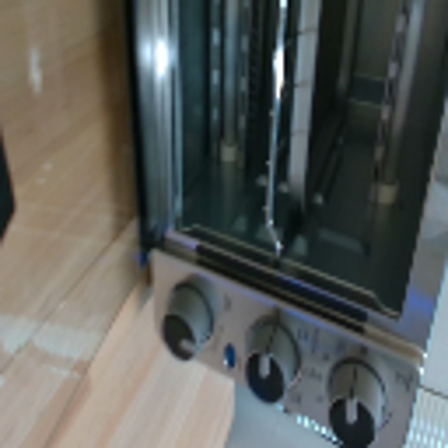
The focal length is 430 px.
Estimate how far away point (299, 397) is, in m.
0.316
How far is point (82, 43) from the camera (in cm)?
24.9
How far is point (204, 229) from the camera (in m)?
0.323
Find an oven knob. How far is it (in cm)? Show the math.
Position in the image: (274, 362)
Endpoints: (250, 360), (299, 360)
Apparent size = 299 − 250 = 49 px
Real size ≈ 3.4 cm
Distance from the camera = focal length × real size / apparent size = 430 × 3.4 / 49 = 29.8 cm
